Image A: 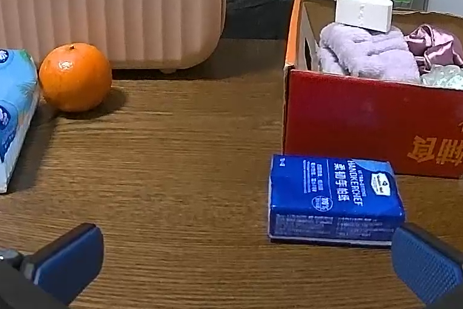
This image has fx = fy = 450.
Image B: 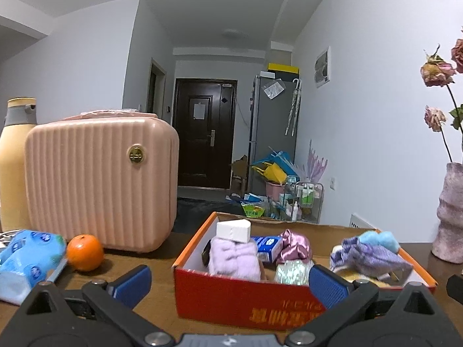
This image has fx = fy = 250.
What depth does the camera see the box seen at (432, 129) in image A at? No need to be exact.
That's 28cm.

